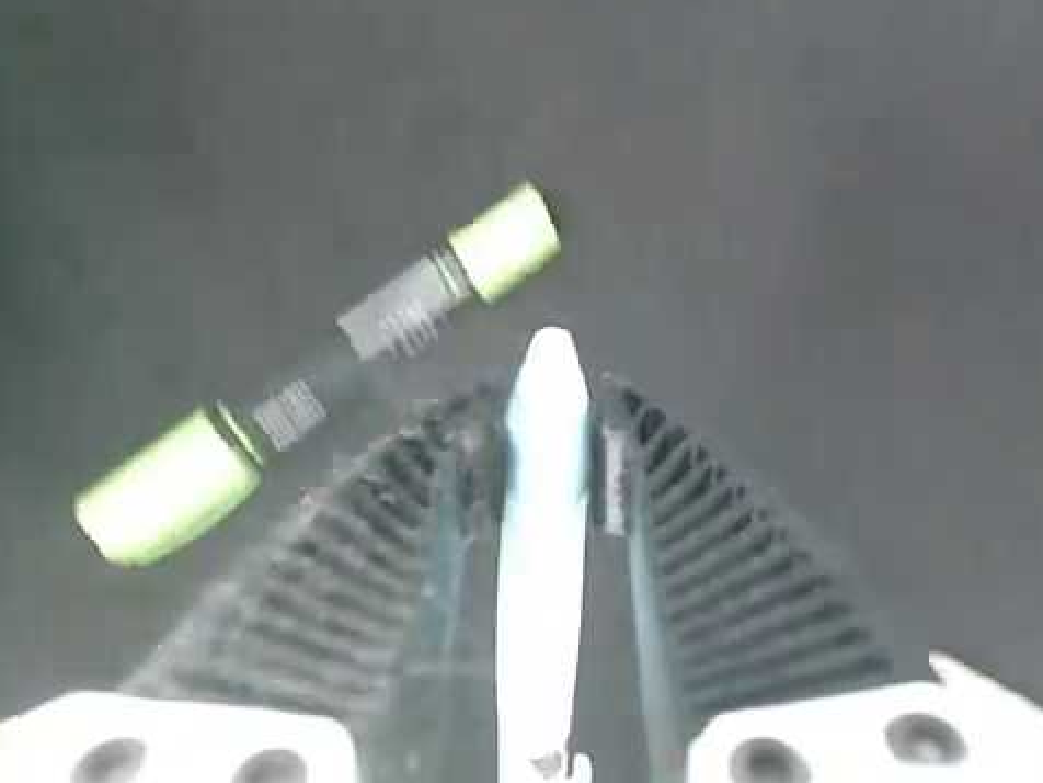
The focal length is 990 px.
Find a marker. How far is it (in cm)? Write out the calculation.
Location: (187, 479)
Edge pixels: (98, 542), (553, 225)
Size in the image = √((553 − 98)² + (542 − 225)²) = 555 px
True size ≈ 14.5 cm
Distance from the camera = focal length × true size / size in the image = 990 × 14.5 / 555 = 25.9 cm
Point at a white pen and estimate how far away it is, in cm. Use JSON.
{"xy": [548, 413], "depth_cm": 12.3}
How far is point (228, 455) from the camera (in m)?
0.263
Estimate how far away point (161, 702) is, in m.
0.079
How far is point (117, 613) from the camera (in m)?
0.265
